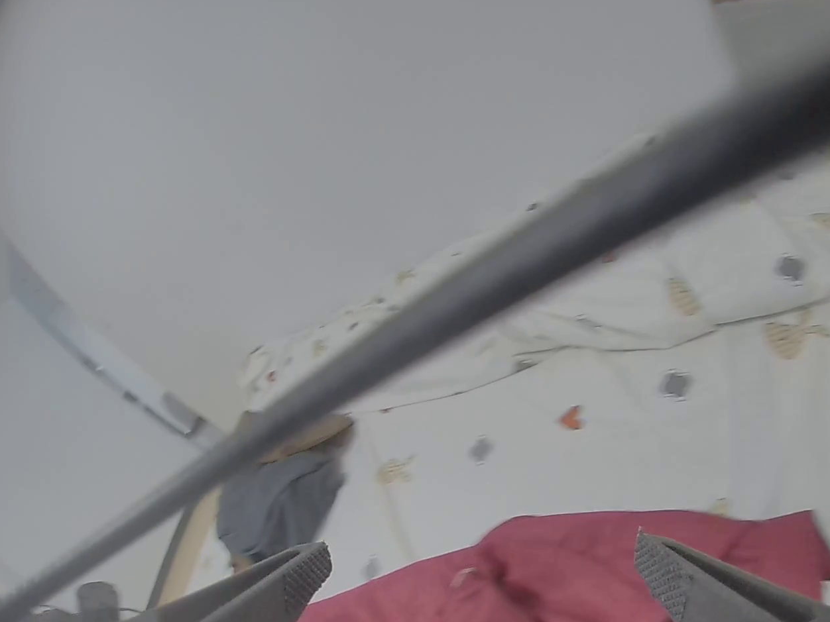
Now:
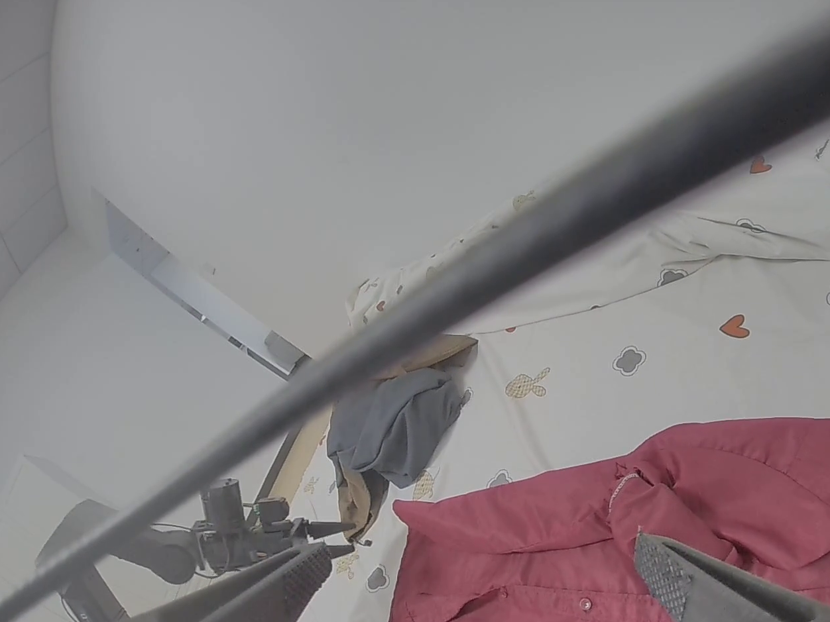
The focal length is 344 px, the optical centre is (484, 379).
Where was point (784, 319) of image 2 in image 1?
[616, 410]
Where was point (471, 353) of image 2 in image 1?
[349, 434]
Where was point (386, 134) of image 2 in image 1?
[277, 205]
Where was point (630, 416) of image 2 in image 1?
[478, 506]
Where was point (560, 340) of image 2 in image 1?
[426, 425]
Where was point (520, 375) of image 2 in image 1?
[390, 459]
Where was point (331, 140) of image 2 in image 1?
[225, 206]
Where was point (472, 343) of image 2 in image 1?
[350, 424]
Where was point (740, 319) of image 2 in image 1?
[577, 411]
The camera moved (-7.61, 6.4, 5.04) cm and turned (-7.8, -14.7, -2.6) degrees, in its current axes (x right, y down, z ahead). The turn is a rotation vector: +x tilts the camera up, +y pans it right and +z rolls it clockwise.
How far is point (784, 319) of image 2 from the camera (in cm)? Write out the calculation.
Same point in image 1: (616, 410)
Lens distortion: too large to triangulate
Estimated depth: about 31.2 cm
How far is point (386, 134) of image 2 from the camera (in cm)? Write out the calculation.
Same point in image 1: (277, 205)
Lens distortion: too large to triangulate
Estimated depth: about 92.4 cm
